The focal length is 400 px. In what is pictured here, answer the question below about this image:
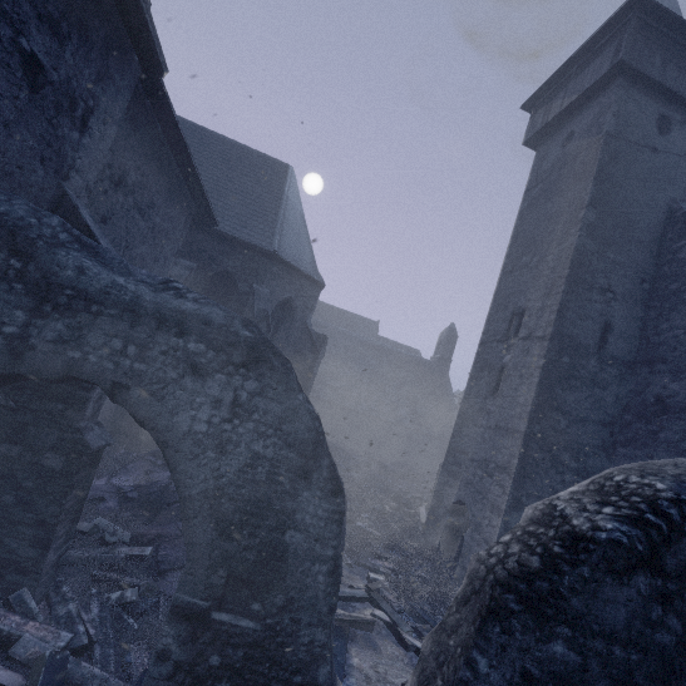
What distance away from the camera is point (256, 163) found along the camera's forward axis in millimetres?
16912

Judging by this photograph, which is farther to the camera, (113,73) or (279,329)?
(279,329)

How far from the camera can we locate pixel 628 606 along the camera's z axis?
265 cm

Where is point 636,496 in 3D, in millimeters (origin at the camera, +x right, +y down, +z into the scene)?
(2221, 1162, 2981)

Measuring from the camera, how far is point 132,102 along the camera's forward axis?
659cm

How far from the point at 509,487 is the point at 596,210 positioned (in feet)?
23.4

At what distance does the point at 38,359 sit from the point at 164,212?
6.96 metres

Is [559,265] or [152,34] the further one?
[559,265]

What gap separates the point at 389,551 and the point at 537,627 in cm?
860

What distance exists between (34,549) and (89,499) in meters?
2.69

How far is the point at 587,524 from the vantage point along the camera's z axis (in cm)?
290

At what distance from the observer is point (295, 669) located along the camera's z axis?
11.2 feet

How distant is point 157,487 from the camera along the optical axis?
314 inches

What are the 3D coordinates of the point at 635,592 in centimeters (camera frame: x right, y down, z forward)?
(199, 171, 267)

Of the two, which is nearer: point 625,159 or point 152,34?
point 152,34

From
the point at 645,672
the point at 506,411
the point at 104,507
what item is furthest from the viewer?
the point at 506,411

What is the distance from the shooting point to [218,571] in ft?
11.2

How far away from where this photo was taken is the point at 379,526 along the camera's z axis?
12070 millimetres

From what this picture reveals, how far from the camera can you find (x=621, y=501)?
3.01 meters

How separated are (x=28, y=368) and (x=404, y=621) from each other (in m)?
6.98

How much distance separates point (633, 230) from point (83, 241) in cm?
1185

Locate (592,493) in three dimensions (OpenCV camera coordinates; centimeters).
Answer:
(207, 125, 327)

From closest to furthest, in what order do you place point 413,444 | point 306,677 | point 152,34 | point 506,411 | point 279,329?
point 306,677, point 152,34, point 506,411, point 279,329, point 413,444
